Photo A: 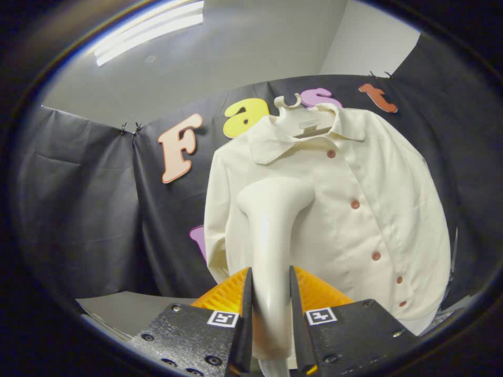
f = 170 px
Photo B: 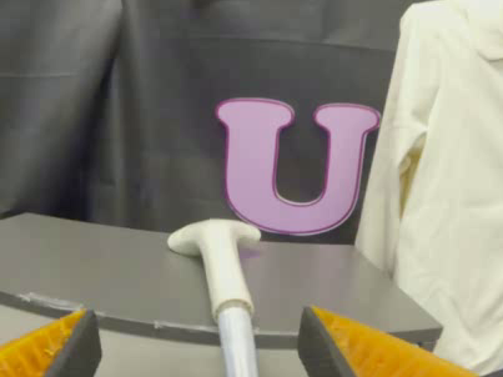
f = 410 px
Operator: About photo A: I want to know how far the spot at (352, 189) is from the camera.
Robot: 22.1 cm
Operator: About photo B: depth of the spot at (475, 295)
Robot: 41.0 cm
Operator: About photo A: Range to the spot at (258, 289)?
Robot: 10.7 cm
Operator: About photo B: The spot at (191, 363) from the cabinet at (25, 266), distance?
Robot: 19.8 cm
